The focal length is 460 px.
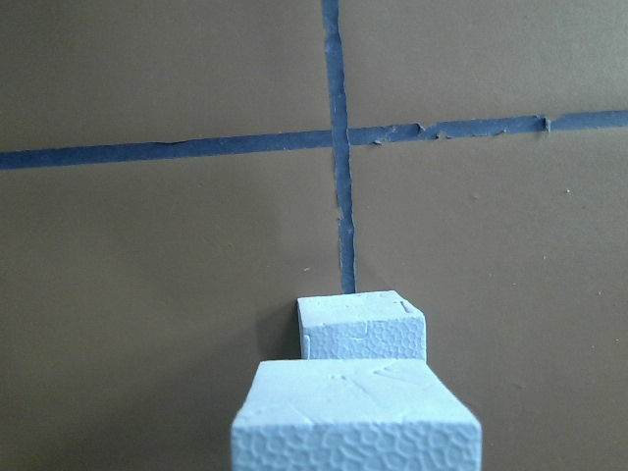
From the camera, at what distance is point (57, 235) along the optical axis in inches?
10.22

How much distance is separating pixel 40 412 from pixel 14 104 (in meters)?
0.178

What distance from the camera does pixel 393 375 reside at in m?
0.140

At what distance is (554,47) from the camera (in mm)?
272

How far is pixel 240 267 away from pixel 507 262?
0.540 feet

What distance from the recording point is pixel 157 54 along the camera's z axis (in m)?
0.254

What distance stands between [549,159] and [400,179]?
93 millimetres

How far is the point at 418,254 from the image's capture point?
0.915 ft

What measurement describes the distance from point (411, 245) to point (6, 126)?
0.788 feet

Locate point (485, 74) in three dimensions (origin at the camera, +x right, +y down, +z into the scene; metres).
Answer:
(0.101, -0.097, 0.270)

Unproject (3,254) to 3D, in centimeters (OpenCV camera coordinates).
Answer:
(-17.6, 0.9, 25.8)

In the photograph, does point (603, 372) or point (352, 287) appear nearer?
point (352, 287)

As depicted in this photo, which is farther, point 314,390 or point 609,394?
point 609,394

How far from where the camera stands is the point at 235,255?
26.9 centimetres

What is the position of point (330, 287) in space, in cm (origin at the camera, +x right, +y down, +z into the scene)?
(1.0, 3.0, 27.6)

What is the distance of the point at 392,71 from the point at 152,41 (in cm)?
13.6

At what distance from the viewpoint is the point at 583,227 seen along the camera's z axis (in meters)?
0.286

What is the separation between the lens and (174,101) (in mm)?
257

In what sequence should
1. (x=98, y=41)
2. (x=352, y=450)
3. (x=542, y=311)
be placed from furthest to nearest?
(x=542, y=311)
(x=98, y=41)
(x=352, y=450)

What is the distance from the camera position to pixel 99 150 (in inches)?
10.09

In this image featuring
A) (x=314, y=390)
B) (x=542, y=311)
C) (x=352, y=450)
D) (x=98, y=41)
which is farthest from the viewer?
(x=542, y=311)

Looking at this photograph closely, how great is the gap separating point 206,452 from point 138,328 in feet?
0.289
